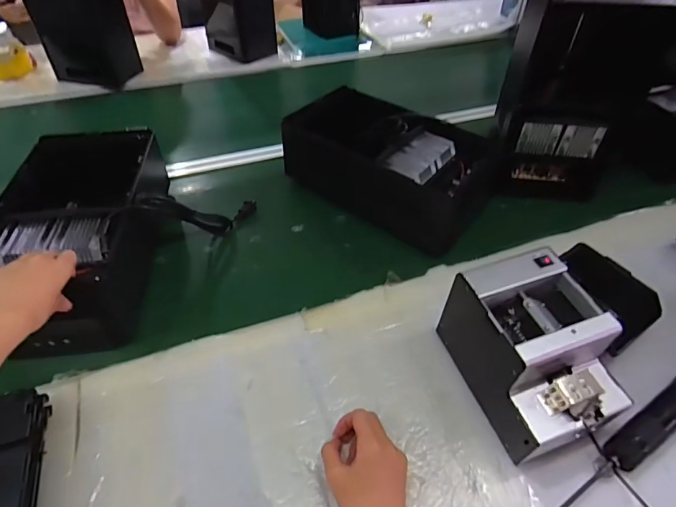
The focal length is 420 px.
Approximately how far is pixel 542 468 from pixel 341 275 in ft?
1.24

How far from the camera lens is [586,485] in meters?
0.48

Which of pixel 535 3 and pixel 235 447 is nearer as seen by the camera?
pixel 235 447

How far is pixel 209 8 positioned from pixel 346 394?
124.7 cm

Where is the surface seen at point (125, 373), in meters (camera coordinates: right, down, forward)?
(-0.276, 0.154, 0.557)

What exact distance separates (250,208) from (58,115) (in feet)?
2.35

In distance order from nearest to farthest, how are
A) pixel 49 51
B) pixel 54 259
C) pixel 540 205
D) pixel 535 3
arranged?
pixel 54 259, pixel 535 3, pixel 540 205, pixel 49 51

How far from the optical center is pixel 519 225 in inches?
34.38

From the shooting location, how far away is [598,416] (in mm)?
465

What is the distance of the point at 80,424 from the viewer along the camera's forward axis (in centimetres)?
51.6

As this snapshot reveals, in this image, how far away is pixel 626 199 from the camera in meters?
0.87

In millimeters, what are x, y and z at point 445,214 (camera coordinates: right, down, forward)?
(169, -63, 669)

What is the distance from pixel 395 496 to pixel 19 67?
4.564 feet

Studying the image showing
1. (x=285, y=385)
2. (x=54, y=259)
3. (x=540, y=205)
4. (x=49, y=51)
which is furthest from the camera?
(x=49, y=51)

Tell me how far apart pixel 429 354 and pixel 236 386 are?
25.4 cm

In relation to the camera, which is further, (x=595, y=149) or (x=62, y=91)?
(x=62, y=91)

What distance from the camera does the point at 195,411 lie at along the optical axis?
0.53m

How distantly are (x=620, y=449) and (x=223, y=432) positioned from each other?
0.45m

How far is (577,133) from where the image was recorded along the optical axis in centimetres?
75.1

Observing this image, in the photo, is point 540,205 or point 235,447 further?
point 540,205

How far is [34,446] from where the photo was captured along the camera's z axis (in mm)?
450

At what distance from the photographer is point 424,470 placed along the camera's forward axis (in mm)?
493

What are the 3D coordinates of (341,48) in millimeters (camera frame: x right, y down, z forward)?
(12, -689, 1373)
